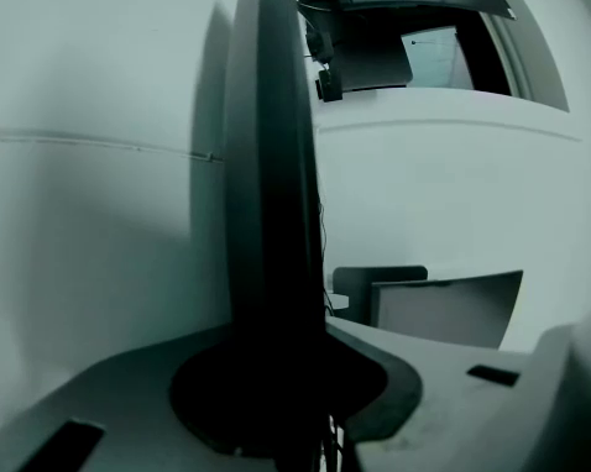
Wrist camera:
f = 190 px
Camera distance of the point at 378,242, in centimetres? Approximately 53 cm
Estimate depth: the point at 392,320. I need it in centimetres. Approximately 35 cm
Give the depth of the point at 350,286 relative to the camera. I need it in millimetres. Approximately 458 mm
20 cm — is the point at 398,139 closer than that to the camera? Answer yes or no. No
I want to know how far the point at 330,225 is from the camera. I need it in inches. Approximately 22 in
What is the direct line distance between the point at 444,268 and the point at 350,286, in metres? Approximately 0.33 m
